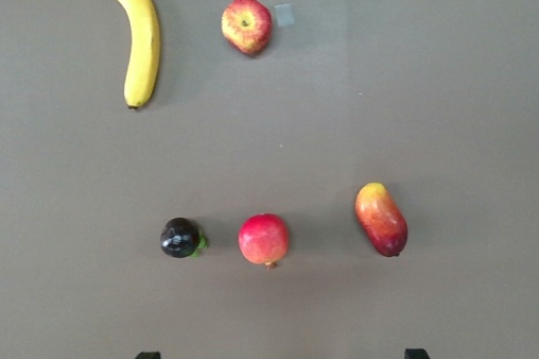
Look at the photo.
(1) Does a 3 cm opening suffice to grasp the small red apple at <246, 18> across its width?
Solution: no
